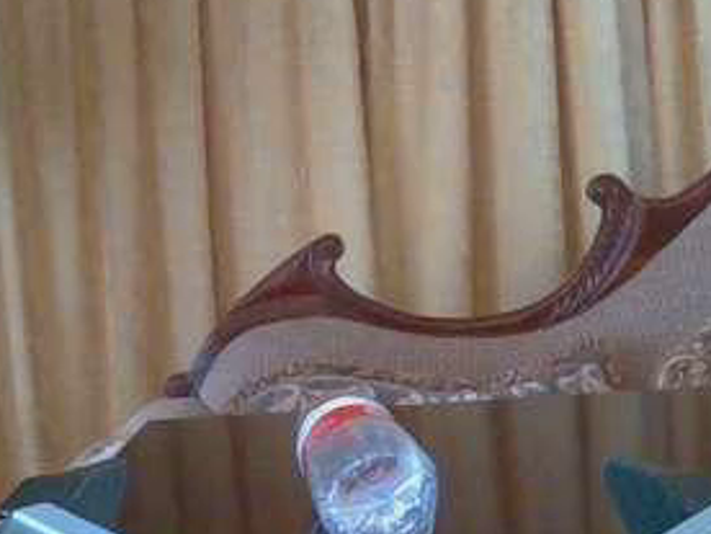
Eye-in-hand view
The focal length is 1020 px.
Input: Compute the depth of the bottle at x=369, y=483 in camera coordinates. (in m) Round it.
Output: 0.5m
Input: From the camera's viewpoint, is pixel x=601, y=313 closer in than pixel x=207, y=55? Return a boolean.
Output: true
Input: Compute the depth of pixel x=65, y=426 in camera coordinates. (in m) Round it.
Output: 2.6m
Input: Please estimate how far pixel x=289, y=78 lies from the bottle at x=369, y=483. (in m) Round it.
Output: 2.1m
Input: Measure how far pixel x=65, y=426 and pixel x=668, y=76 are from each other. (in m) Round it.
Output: 1.8m
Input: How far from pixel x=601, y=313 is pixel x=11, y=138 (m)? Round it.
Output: 1.5m
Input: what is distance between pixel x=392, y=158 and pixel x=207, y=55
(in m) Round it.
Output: 0.5m
